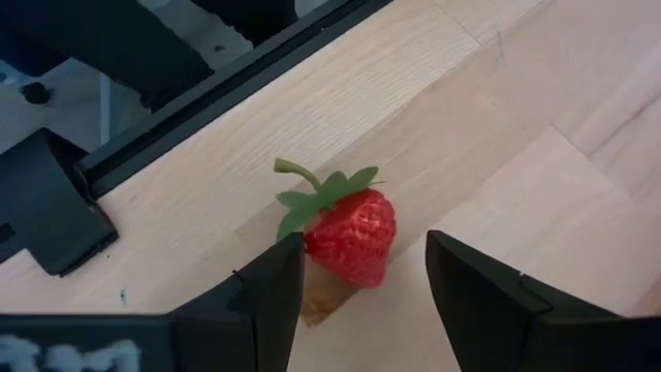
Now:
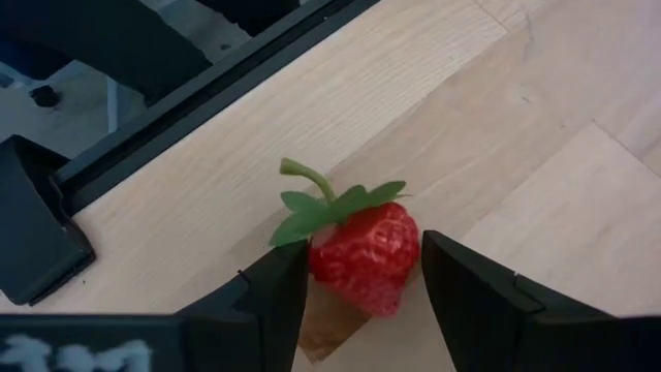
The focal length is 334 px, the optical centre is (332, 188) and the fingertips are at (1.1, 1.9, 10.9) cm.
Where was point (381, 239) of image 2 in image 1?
[363, 219]
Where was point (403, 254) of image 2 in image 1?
[382, 231]
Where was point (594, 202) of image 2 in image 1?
[549, 194]
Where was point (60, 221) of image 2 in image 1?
[87, 203]
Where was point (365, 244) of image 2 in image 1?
[350, 225]
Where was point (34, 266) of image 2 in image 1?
[65, 241]
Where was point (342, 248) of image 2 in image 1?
[332, 229]
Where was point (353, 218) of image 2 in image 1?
[339, 204]
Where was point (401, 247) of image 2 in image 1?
[380, 225]
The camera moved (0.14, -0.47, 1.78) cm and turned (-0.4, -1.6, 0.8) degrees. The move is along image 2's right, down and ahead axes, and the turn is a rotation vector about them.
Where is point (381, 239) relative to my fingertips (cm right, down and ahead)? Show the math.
In image 1: (363, 219)
Lens distortion: small
With the camera's turn undone = (363, 219) rotated by (0.4, 1.6, -0.8) degrees = (373, 216)
Disparity in y = 216 - 239 = -23 px
Pixels from centre = 216 - 188 = 28 px
Depth = (focal length * move down - pixels from centre * move ahead) / disparity = (334 * (-0.47) - 28 * 1.78) / (-23) = (-156.98 - 49.84) / (-23) = -206.82 / (-23) = 9.0 cm
Right of the camera = (x - centre x) * depth / focal length = (381 - 332) * 9.0 / 334 = 1.3 cm
Down from the camera = (y - centre y) * depth / focal length = (239 - 188) * 9.0 / 334 = 1.4 cm
Offset = (right, down, depth) - fingertips = (1.3, 1.4, 9.0) - (1.1, 1.9, 10.9) = (0.2, -0.5, -1.9) cm
Between the fingers? maybe
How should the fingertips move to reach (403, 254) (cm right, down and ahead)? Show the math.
In image 1: (382, 231)
Lens distortion: small
With the camera's turn undone = (382, 231) rotated by (0.4, 1.6, -0.8) degrees = (392, 228)
Disparity in y = 228 - 254 = -26 px
Pixels from centre = 228 - 188 = 40 px
Depth = (focal length * move down - pixels from centre * move ahead) / disparity = (334 * (-0.47) - 40 * 1.78) / (-26) = (-156.98 - 71.2) / (-26) = -228.18 / (-26) = 8.8 cm
Right of the camera = (x - centre x) * depth / focal length = (403 - 332) * 8.8 / 334 = 1.9 cm
Down from the camera = (y - centre y) * depth / focal length = (254 - 188) * 8.8 / 334 = 1.7 cm
Offset = (right, down, depth) - fingertips = (1.9, 1.7, 8.8) - (1.1, 1.9, 10.9) = (0.8, -0.2, -2.1) cm
Between the fingers? yes
